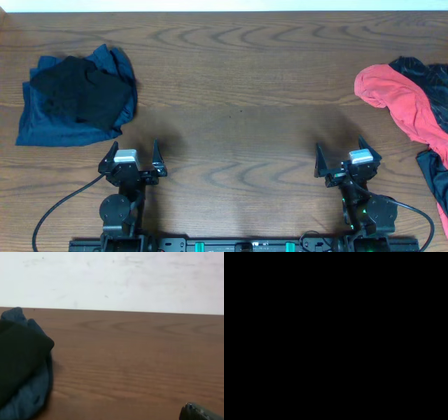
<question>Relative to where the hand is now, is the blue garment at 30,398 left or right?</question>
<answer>Easy: left.</answer>
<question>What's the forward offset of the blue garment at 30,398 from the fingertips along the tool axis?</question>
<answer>4.9 inches or so.</answer>
